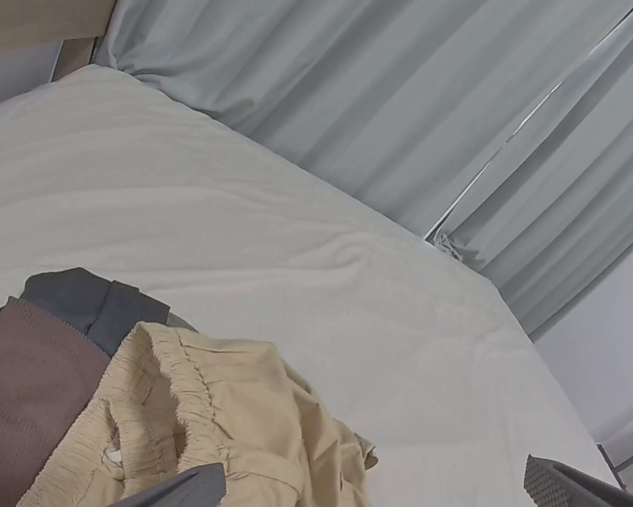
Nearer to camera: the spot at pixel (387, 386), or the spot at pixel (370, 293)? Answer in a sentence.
Pretty sure it's the spot at pixel (387, 386).
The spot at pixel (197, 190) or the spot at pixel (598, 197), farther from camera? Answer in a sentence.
I'd go with the spot at pixel (598, 197).
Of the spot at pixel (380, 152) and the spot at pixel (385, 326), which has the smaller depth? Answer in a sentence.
It's the spot at pixel (385, 326).
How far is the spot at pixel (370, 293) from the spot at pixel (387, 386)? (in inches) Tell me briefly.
Roughly 9.9 in in a straight line.
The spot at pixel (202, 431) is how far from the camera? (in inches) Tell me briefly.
6.8 in from the camera.
